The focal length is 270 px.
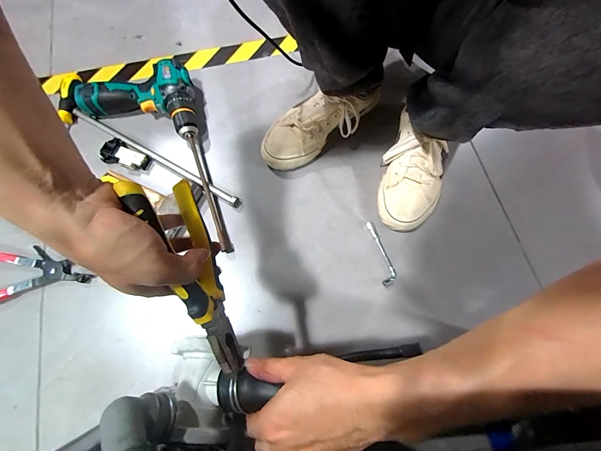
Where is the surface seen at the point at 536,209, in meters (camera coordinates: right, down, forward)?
(0.437, -0.030, 0.500)

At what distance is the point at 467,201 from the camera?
0.50m

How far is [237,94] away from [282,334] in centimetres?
46.8

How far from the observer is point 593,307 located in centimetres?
16.1

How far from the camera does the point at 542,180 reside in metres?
0.51

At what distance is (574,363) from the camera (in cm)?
15.6

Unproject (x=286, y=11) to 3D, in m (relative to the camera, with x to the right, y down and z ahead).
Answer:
(-0.014, -0.215, 0.271)

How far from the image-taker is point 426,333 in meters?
0.43

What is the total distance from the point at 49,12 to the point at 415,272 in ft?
3.02

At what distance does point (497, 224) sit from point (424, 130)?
0.25 metres

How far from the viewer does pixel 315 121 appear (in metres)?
0.45

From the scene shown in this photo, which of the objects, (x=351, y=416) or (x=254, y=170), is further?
(x=254, y=170)

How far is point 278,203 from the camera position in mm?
487

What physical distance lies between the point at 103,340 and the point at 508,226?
0.71m

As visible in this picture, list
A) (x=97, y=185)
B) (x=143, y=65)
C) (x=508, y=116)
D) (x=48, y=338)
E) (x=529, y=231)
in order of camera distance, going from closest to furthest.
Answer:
(x=97, y=185)
(x=508, y=116)
(x=48, y=338)
(x=529, y=231)
(x=143, y=65)

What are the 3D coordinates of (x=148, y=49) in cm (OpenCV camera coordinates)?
(-32.3, -37.2, 57.2)

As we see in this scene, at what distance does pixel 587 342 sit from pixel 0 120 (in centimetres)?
35.1

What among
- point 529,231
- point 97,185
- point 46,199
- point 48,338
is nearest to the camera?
point 46,199

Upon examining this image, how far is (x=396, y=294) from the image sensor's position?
443 mm

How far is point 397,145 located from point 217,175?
319 mm

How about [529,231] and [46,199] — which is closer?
[46,199]

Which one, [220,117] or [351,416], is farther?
[220,117]

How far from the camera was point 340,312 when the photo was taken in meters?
0.43
